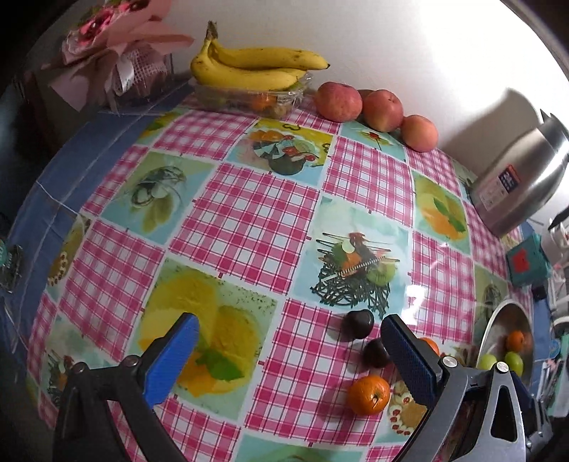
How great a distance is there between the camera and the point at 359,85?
298 millimetres

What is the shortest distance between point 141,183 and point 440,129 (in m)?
0.515

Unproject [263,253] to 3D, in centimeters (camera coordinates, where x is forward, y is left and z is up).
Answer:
(20.0, 2.3, -0.3)

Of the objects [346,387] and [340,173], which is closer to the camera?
[346,387]

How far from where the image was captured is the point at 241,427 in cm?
13.4

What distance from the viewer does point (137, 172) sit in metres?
0.222

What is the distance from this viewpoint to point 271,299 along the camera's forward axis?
184 mm

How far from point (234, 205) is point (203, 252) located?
5.9cm

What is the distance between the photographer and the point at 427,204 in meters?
0.257

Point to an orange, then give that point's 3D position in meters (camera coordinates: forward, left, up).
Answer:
(368, 390), at (0.137, -0.062, -0.109)

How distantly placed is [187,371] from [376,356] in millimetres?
158

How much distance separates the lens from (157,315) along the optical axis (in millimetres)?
163

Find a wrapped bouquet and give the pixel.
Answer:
[117, 46]

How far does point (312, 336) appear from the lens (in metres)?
0.176

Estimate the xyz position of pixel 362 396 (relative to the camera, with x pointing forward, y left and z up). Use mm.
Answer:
(135, -57, -113)

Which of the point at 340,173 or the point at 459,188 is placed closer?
the point at 340,173

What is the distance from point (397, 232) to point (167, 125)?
0.361 meters

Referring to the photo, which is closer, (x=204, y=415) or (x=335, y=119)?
(x=204, y=415)

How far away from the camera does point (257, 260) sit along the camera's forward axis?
0.197m
